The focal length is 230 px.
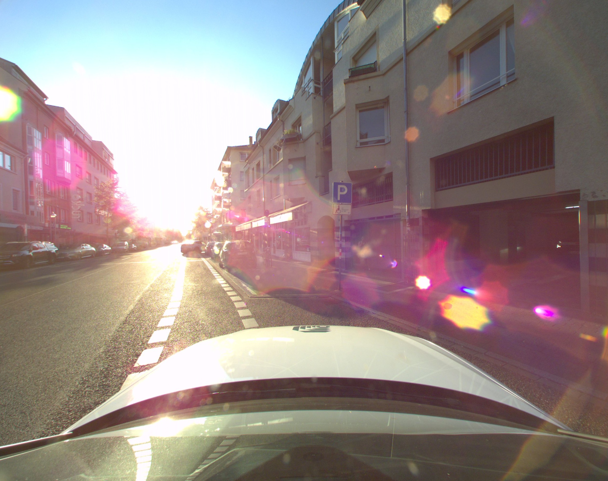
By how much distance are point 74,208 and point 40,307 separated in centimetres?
3478

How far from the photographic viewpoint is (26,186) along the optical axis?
2144cm

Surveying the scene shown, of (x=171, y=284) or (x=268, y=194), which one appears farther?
(x=268, y=194)

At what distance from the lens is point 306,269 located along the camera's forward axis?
11.2m

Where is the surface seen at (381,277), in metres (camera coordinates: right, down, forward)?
(2.72, 1.41, 8.49)

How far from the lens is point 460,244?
1096 cm

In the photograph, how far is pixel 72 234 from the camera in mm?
27160

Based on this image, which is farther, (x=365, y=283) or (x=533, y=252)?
(x=533, y=252)

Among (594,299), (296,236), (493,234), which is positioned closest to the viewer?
(594,299)

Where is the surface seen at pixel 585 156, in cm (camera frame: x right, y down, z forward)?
(513, -151, 421)

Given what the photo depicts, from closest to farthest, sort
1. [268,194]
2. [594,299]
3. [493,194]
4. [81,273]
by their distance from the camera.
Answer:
[594,299]
[493,194]
[81,273]
[268,194]

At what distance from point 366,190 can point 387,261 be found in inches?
139

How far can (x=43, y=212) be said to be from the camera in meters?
23.3

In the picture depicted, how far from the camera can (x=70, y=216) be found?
29.4m

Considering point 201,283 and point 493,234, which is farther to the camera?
point 493,234

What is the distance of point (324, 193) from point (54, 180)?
3325cm

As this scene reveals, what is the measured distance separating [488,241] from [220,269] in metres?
13.0

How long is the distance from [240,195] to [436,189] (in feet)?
112

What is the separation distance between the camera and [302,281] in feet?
27.5

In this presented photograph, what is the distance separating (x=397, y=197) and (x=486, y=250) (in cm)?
504

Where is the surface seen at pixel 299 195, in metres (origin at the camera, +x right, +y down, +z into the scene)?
(-0.52, -2.71, 14.20)

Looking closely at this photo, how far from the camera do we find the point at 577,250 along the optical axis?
429 cm

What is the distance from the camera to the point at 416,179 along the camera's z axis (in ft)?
23.9
